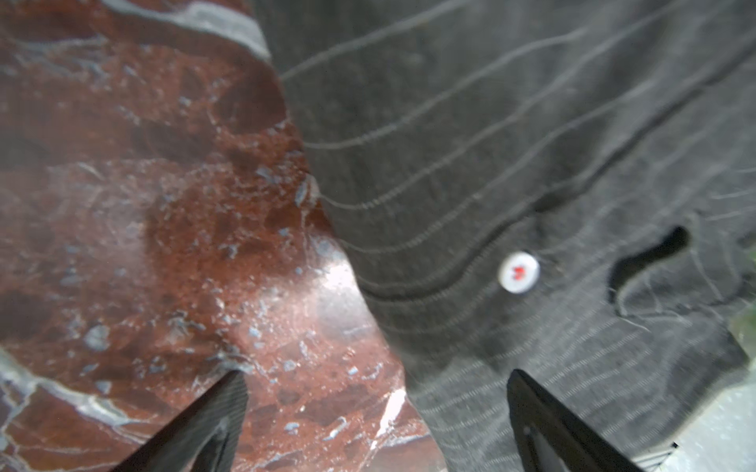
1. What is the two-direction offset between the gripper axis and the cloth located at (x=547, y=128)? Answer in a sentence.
To center the cloth located at (x=547, y=128) on the tool axis, the gripper moves 4.5 cm to the right and 8.0 cm up.
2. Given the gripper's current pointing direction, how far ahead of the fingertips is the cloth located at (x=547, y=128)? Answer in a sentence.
The cloth located at (x=547, y=128) lies ahead of the gripper tips, along the gripper axis, by 1.1 cm.
